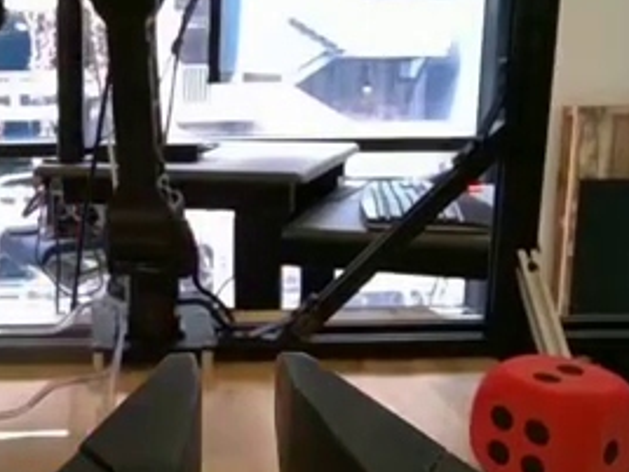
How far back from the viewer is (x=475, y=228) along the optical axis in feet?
3.49

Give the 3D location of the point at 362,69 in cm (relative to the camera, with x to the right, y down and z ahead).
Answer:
(18.6, -71.5, 340.1)

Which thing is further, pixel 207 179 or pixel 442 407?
pixel 207 179

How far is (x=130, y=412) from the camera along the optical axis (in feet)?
0.27

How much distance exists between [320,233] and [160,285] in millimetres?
598

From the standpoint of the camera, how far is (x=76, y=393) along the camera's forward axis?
1.546 feet

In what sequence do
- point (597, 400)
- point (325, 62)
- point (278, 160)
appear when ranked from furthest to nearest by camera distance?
point (325, 62) > point (278, 160) > point (597, 400)

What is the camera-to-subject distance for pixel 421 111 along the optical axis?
3493 mm

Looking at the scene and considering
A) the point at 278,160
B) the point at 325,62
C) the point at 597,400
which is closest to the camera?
the point at 597,400

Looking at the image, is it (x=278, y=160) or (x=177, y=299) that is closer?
(x=177, y=299)

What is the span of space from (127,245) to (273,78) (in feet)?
8.83

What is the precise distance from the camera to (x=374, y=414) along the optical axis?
3.43 inches

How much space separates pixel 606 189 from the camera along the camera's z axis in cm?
343.5

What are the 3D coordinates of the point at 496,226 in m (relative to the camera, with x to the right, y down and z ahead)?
(0.174, -0.009, 0.808)

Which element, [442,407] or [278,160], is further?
[278,160]

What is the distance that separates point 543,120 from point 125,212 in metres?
0.41

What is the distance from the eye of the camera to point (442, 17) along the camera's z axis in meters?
3.43

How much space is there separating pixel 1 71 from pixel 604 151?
8.392 feet

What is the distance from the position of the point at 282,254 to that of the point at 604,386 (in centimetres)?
85.6

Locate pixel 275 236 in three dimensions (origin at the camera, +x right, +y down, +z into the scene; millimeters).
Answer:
(-73, 0, 1346)

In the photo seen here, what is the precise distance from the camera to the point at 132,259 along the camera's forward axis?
0.74 meters

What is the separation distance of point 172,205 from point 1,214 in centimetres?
272.1

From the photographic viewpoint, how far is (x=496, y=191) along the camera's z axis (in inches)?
31.56
